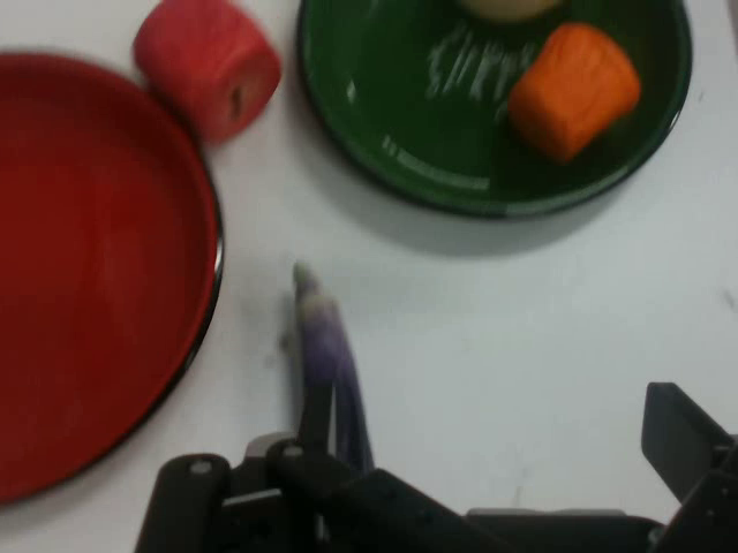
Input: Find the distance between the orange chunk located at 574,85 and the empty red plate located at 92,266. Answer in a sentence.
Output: They're about 0.280 m apart.
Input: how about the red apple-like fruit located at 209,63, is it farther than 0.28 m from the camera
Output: yes
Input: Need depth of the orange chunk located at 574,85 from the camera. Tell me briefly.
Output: 0.365 m from the camera.
